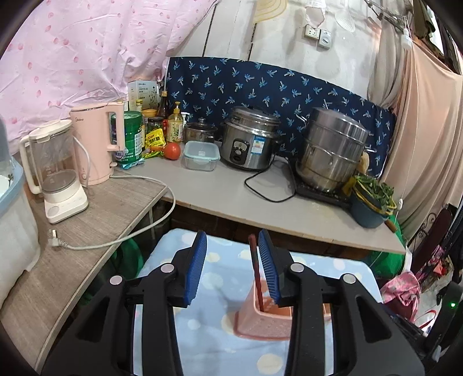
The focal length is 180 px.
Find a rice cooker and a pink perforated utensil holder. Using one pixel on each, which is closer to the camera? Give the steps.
Rice cooker: at (249, 144), depth ≈ 71.2 cm
Pink perforated utensil holder: at (272, 324), depth ≈ 20.1 cm
Comparison: 20.1 < 71.2
Closer to the camera: pink perforated utensil holder
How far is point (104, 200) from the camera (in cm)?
40.1
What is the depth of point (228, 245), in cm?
46.5
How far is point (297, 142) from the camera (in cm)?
98.6
